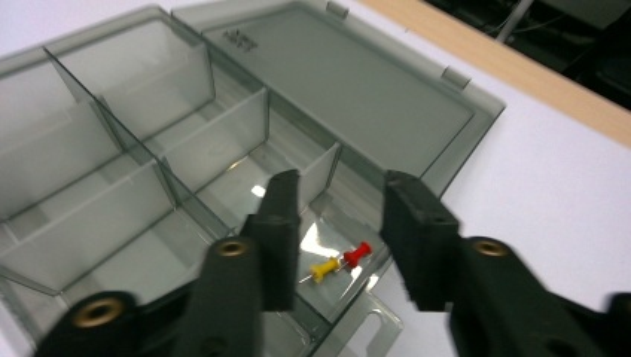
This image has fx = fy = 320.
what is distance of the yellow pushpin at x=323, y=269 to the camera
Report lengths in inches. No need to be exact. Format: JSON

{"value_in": 6}

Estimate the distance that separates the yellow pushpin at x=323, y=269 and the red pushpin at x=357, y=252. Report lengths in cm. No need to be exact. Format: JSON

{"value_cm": 2}

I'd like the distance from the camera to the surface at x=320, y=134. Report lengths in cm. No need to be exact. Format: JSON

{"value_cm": 16}

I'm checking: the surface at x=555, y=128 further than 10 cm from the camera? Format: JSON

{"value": true}

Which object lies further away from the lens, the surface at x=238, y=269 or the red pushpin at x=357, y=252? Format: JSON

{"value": "red pushpin at x=357, y=252"}

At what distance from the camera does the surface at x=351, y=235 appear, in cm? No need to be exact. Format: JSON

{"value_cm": 17}

